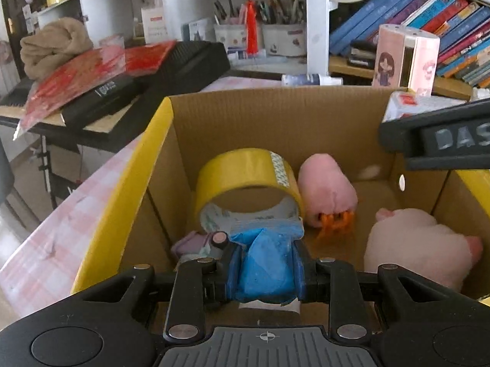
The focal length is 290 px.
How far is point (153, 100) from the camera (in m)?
0.48
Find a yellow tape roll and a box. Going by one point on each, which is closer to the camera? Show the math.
Yellow tape roll: pixel (243, 168), depth ≈ 21.6 cm
Box: pixel (148, 214), depth ≈ 18.3 cm
Comparison: 18.3 < 21.6
Closer: box
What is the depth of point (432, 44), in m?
0.28
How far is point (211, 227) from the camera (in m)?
0.23
